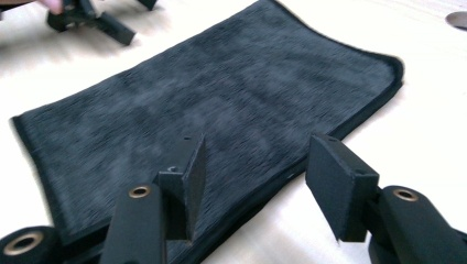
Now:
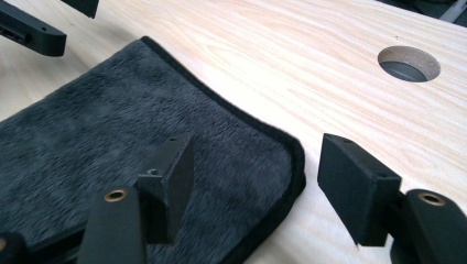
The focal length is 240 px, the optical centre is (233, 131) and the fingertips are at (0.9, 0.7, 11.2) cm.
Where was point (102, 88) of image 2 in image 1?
[241, 28]
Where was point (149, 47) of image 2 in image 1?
[273, 3]
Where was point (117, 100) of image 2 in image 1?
[251, 36]
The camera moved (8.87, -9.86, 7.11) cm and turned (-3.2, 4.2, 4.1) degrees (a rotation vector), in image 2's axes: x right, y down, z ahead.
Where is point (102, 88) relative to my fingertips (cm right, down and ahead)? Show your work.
Same point in image 1: (241, 28)
Lens distortion: small
Without the rotation = (241, 28) rotated by (3.2, -4.2, -4.1) degrees = (215, 12)
Shift in x = 215 − 102 = 113 px
Pixels from centre = 215 − 233 = -18 px
Depth = (focal length × move right − pixels from centre × move ahead) ÷ shift = (240 × 8.87 − (-18) × 7.11) ÷ 113 = (2128.8 − (-127.98)) ÷ 113 = 2256.78 ÷ 113 = 20.0 cm
Right of the camera = (x − centre x) × depth ÷ focal length = (102 − 233) × 20.0 ÷ 240 = -10.9 cm
Down from the camera = (y − centre y) × depth ÷ focal length = (88 − 131) × 20.0 ÷ 240 = -3.6 cm
From the fingertips = (right, down, depth) − fingertips = (-10.9, -3.6, 20.0) − (0.9, 0.7, 11.2) = (-11.8, -4.3, 8.8) cm
Would closing now pinch that exact spot? no
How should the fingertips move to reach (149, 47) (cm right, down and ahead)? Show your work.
Same point in image 1: (273, 3)
Lens distortion: small
Without the rotation = (273, 3) rotated by (3.2, -4.2, -4.1) degrees = (246, -16)
Shift in x = 246 − 149 = 97 px
Pixels from centre = 246 − 233 = 13 px
Depth = (focal length × move right − pixels from centre × move ahead) ÷ shift = (240 × 8.87 − 13 × 7.11) ÷ 97 = (2128.8 − 92.43) ÷ 97 = 2036.37 ÷ 97 = 21.0 cm
Right of the camera = (x − centre x) × depth ÷ focal length = (149 − 233) × 21.0 ÷ 240 = -7.3 cm
Down from the camera = (y − centre y) × depth ÷ focal length = (47 − 131) × 21.0 ÷ 240 = -7.3 cm
From the fingertips = (right, down, depth) − fingertips = (-7.3, -7.3, 21.0) − (0.9, 0.7, 11.2) = (-8.2, -8.0, 9.8) cm
Would closing now pinch that exact spot? no
